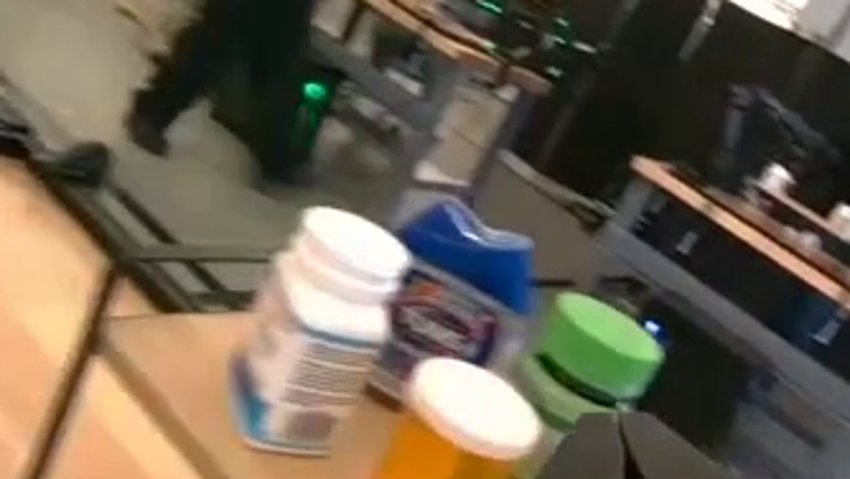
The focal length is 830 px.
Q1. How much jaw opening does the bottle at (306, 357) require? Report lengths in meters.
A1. 0.050m

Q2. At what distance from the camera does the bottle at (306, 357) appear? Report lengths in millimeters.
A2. 288mm

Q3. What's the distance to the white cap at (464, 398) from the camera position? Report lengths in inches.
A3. 10.7in

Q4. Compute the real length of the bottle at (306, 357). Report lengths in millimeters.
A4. 90mm

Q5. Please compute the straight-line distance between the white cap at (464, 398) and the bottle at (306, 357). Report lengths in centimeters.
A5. 6.0cm

